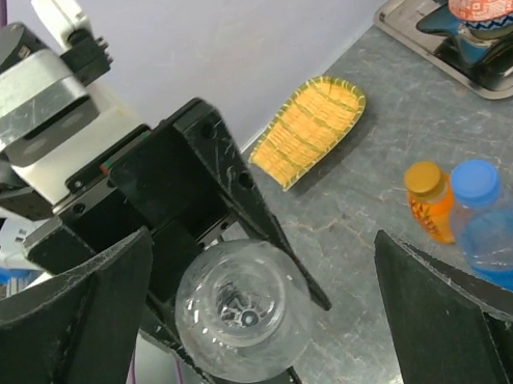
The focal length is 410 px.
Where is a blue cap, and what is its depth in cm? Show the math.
Pixel: (475, 180)
Edge pixels: (475, 160), (475, 207)
Apparent span = 207 − 160 = 47 px
True span ≈ 3.4 cm
Distance from the camera = focal length × true span / apparent span = 410 × 3.4 / 47 = 29.7 cm
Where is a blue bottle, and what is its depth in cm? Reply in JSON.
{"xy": [491, 226], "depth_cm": 31.5}
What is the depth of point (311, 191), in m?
0.664
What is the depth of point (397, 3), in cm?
77.2
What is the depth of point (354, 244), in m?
0.572
